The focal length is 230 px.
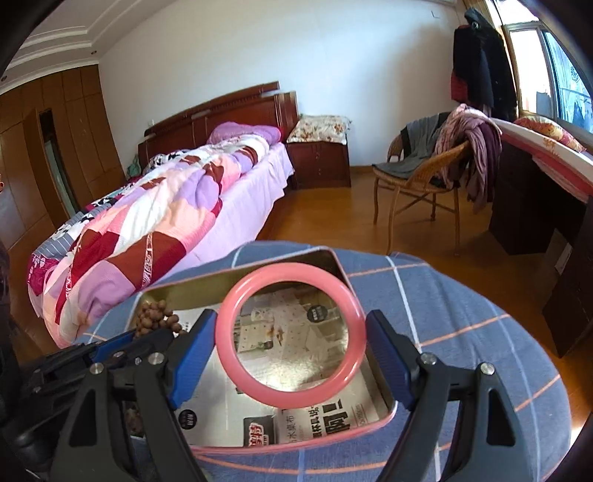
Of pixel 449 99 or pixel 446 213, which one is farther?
pixel 449 99

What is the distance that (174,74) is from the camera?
176.4 cm

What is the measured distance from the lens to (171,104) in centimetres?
200.3

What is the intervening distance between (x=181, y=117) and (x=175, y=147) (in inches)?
14.04

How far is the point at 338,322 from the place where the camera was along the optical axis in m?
0.18

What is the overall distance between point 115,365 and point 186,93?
9.278 feet

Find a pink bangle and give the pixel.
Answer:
[291,393]

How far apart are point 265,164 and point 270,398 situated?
150.4 cm

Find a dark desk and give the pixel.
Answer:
(537, 200)

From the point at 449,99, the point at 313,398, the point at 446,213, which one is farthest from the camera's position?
the point at 449,99

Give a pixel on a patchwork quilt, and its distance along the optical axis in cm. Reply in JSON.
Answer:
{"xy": [159, 223], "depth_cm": 63.4}

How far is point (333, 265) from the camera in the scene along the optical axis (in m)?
0.19

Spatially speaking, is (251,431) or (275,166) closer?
(251,431)

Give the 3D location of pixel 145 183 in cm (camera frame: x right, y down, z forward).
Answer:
(-77.9, -37.7, 101.1)

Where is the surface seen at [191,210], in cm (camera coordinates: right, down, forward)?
(-32.5, -14.2, 69.9)

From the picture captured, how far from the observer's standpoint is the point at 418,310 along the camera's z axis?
174mm

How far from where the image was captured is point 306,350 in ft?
0.56

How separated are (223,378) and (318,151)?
1.93m

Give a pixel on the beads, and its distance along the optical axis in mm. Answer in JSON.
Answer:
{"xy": [156, 317], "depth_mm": 142}

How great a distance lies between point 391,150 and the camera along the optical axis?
1.14m

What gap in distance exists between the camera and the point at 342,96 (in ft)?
5.69
